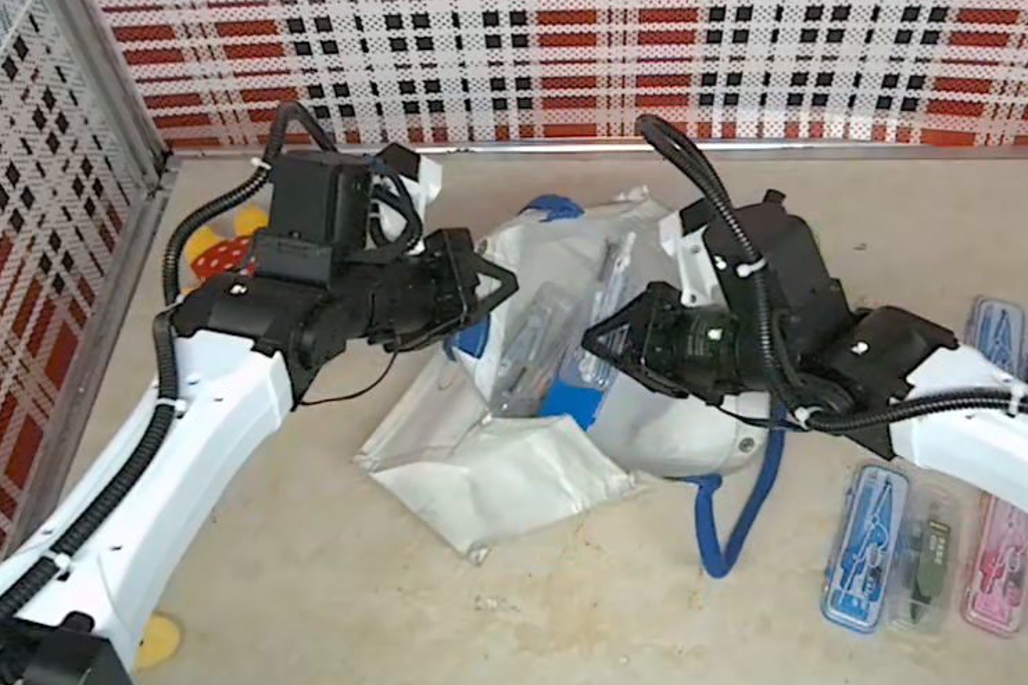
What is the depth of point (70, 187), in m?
1.115
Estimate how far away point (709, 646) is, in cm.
86.3
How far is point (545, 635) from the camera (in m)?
0.870
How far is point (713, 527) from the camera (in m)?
0.807
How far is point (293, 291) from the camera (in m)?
0.592
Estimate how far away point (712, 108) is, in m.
1.270
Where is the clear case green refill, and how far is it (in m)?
(921, 578), 0.882 m
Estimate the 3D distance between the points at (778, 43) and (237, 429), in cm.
83.4
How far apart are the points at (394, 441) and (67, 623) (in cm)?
47.2
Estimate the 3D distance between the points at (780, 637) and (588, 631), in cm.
16.4
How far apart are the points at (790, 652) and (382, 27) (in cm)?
77.6
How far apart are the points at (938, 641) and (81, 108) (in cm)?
103.1
